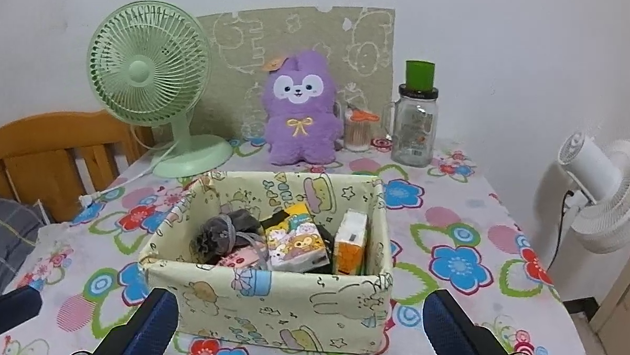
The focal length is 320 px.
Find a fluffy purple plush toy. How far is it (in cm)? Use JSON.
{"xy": [303, 128], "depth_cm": 55.3}
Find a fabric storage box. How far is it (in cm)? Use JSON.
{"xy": [332, 314], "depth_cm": 22.6}
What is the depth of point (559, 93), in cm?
55.4
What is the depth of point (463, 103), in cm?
61.7
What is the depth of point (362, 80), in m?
0.622
